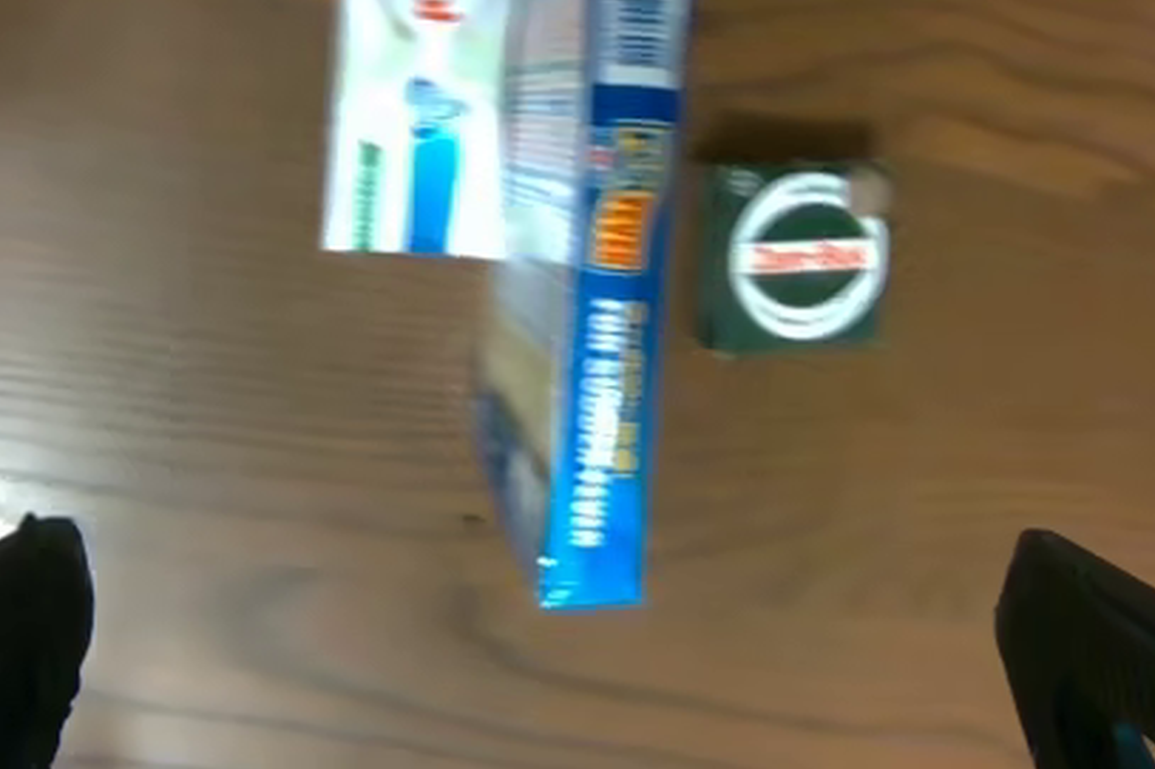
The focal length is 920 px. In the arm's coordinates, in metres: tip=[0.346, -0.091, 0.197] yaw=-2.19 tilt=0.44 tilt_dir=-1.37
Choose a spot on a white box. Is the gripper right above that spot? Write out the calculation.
White box: pixel (432, 38)
Spot straight below the gripper: (346, 297)
Gap right in the image ~ 0.021 m
Gap up in the image ~ 0.077 m
Image right, in the arm's axes = (cos(yaw), sin(yaw)) = (cos(-2.19), sin(-2.19)) = (-0.580, -0.814)
Image up, in the arm's axes = (-sin(yaw), cos(yaw)) = (0.814, -0.580)
Move = gap right * image right + gap up * image up = 0.021 * (-0.580, -0.814) + 0.077 * (0.814, -0.580) = (0.050, -0.062) m
Goal = tip + move = (0.346, -0.091) + (0.050, -0.062) = (0.396, -0.153) m
Length of the move = sqrt(0.050**2 + (-0.062)**2) = 0.080 m
Lined up (within 0.02 m)? 0.080 >= 0.02, so no
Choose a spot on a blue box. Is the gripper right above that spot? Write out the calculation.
Blue box: pixel (594, 239)
Spot straight below the gripper: (346, 297)
Gap right in the image ~ 0.044 m
Gap up in the image ~ 0.026 m
Image right, in the arm's axes = (cos(yaw), sin(yaw)) = (cos(-2.19), sin(-2.19)) = (-0.580, -0.814)
Image up, in the arm's axes = (-sin(yaw), cos(yaw)) = (0.814, -0.580)
Move = gap right * image right + gap up * image up = 0.044 * (-0.580, -0.814) + 0.026 * (0.814, -0.580) = (-0.004, -0.051) m
Goal = tip + move = (0.346, -0.091) + (-0.004, -0.051) = (0.342, -0.142) m
Length of the move = sqrt((-0.004)**2 + (-0.051)**2) = 0.051 m
Lined up (within 0.02 m)? 0.051 >= 0.02, so no
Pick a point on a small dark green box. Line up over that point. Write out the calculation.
Small dark green box: pixel (798, 262)
Spot straight below the gripper: (346, 297)
Gap right in the image ~ 0.144 m
Gap up in the image ~ 0.010 m
Image right, in the arm's axes = (cos(yaw), sin(yaw)) = (cos(-2.19), sin(-2.19)) = (-0.580, -0.814)
Image up, in the arm's axes = (-sin(yaw), cos(yaw)) = (0.814, -0.580)
Move = gap right * image right + gap up * image up = 0.144 * (-0.580, -0.814) + 0.010 * (0.814, -0.580) = (-0.075, -0.123) m
Goal = tip + move = (0.346, -0.091) + (-0.075, -0.123) = (0.271, -0.214) m
Length of the move = sqrt((-0.075)**2 + (-0.123)**2) = 0.144 m
Lined up already (within 0.02 m)? 0.144 >= 0.02, so no
